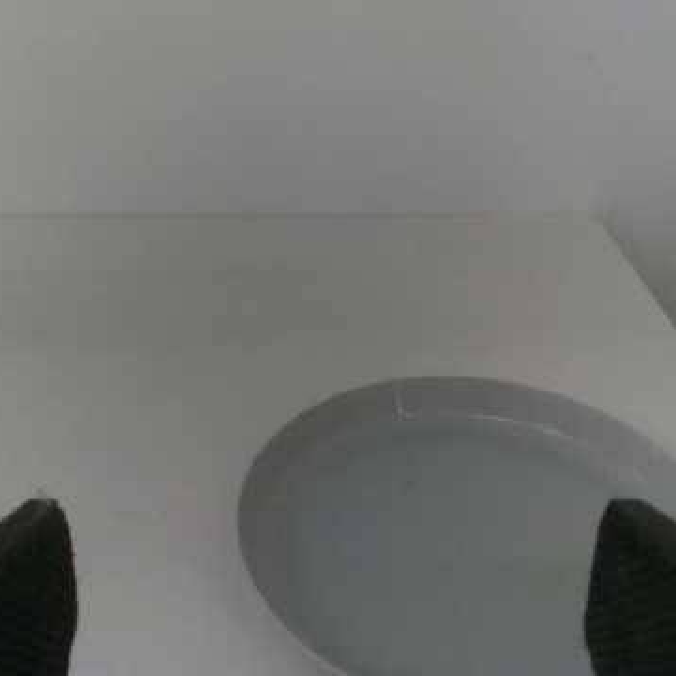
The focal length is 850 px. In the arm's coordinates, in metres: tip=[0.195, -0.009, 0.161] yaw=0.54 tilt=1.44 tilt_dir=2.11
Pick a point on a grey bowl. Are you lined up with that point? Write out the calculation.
Grey bowl: pixel (485, 507)
Spot straight below the gripper: below the picture
Gap right in the picture ≈ 0.075 m
Gap up in the picture ≈ 0.195 m
Picture right, in the arm's axes = (cos(yaw), sin(yaw)) = (cos(0.54), sin(0.54)) = (0.858, 0.514)
Picture up, in the arm's axes = (-sin(yaw), cos(yaw)) = (-0.514, 0.858)
Move = gap right × picture right + gap up × picture up = 0.075 × (0.858, 0.514) + 0.195 × (-0.514, 0.858) = (-0.036, 0.206) m
Target = tip + move = (0.195, -0.009) + (-0.036, 0.206) = (0.159, 0.197) m
Distance to move = √((-0.036)² + 0.206²) = 0.209 m
Lined up (within 0.02 m)? 0.209 ≥ 0.02, so no
